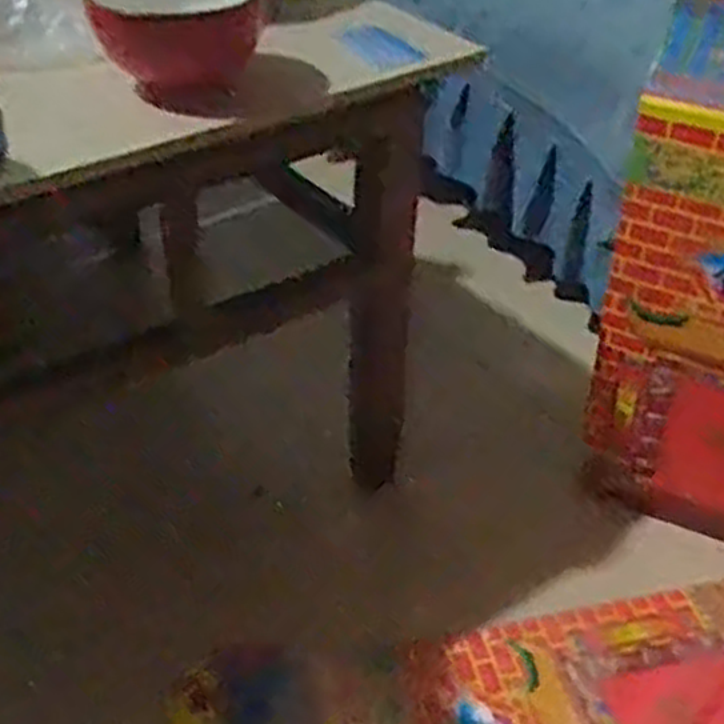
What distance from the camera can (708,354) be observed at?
3.313ft

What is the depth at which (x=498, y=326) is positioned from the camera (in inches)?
47.04

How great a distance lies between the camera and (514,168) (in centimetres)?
147.6

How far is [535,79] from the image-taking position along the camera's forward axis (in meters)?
1.451

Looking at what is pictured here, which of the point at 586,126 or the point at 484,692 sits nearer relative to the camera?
the point at 484,692

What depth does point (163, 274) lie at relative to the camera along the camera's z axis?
89.8 centimetres

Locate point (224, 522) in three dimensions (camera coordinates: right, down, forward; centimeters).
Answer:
(-16.2, 19.1, 118.1)

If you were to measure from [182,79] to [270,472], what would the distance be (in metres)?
0.509

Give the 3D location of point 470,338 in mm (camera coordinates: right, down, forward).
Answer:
(131, -27, 1201)

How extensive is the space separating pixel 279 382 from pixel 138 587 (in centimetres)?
29.2

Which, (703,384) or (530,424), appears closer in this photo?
(703,384)

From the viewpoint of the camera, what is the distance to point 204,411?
42.74 inches

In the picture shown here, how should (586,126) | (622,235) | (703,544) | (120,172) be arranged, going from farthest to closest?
(586,126) → (703,544) → (622,235) → (120,172)

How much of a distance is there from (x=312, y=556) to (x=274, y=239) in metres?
0.448

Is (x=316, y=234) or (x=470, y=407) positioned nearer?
(x=316, y=234)

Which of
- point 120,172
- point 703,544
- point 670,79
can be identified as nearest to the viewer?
point 120,172

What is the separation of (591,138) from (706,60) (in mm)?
551

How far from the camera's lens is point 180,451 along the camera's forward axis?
43.10 inches

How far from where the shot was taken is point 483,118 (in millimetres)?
1462

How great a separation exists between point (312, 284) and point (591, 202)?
483mm

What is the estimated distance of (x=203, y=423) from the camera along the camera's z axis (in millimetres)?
1092

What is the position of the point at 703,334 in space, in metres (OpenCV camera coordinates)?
(0.351, -0.029, 1.005)

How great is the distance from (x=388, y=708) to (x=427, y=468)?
1.108 feet
